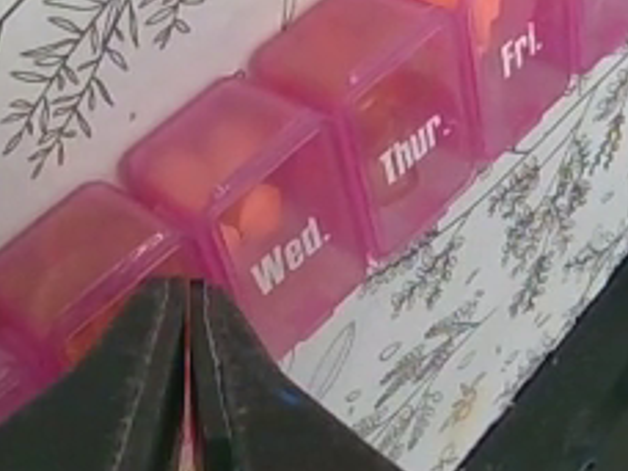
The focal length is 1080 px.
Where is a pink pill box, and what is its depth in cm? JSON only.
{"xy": [373, 59], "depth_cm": 16.6}
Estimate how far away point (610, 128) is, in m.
0.273
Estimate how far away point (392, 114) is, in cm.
17.1
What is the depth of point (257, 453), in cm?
8.5
